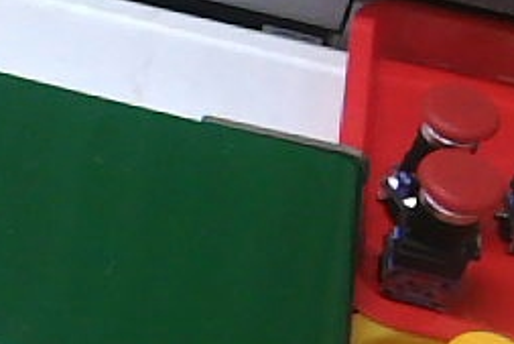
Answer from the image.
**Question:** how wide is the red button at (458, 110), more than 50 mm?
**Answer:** no

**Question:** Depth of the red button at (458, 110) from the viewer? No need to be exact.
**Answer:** ~47 cm

